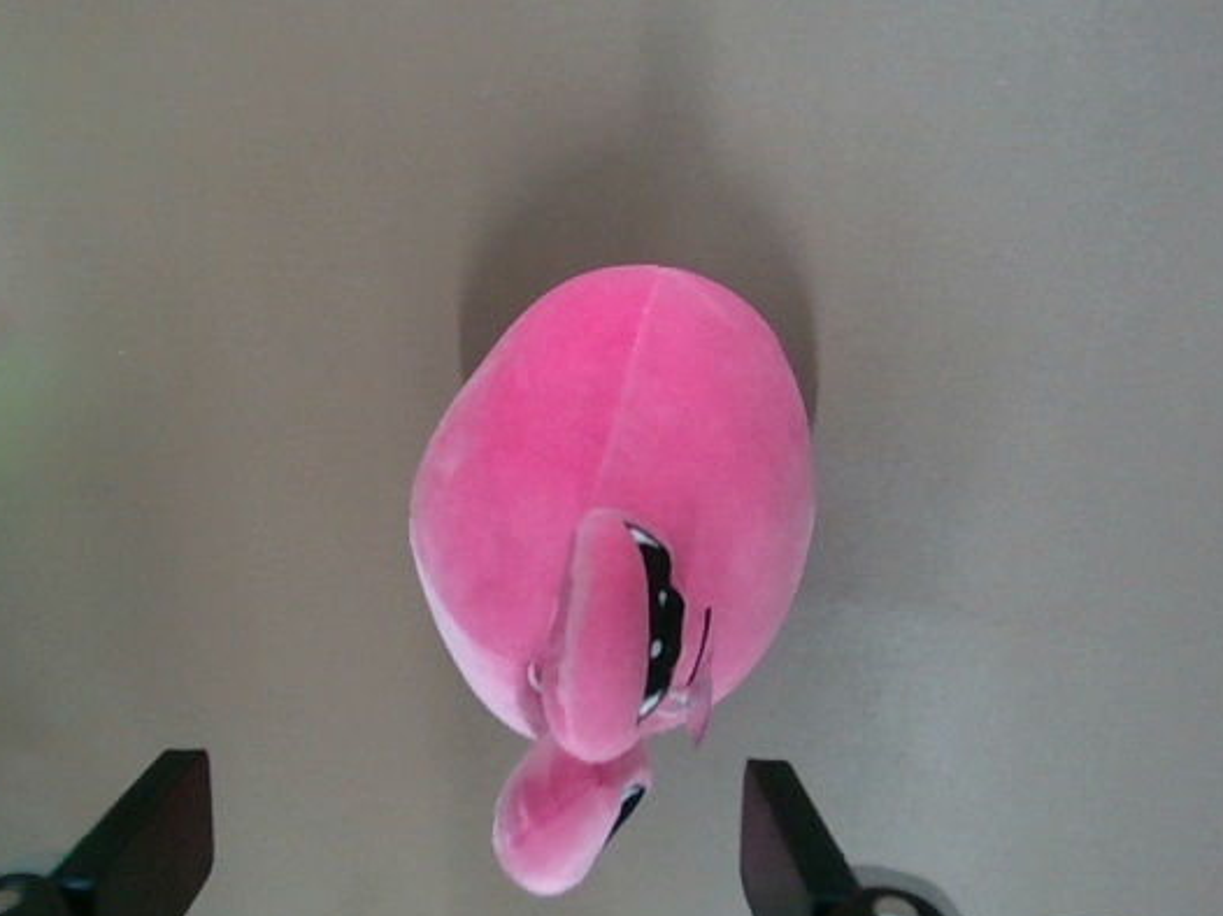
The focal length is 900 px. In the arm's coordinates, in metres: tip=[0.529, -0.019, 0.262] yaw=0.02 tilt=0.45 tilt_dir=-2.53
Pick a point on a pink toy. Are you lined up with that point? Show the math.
Pink toy: at (612, 503)
Where the gripper would land: (596, 631)
Offset right in the image ≈ -0.009 m
Offset up in the image ≈ 0.018 m
Image right, in the arm's axes = (cos(yaw), sin(yaw)) = (cos(0.02), sin(0.02)) = (1.000, 0.020)
Image up, in the arm's axes = (-sin(yaw), cos(yaw)) = (-0.020, 1.000)
Move = offset right · image right + offset up · image up = -0.009 · (1.000, 0.020) + 0.018 · (-0.020, 1.000) = (-0.009, 0.018) m
Target = tip + move = (0.529, -0.019) + (-0.009, 0.018) = (0.520, -0.001) m
Distance to move = √((-0.009)² + 0.018²) = 0.02012 m
Lined up (within 0.02 m)? 0.02012 ≥ 0.02, so no
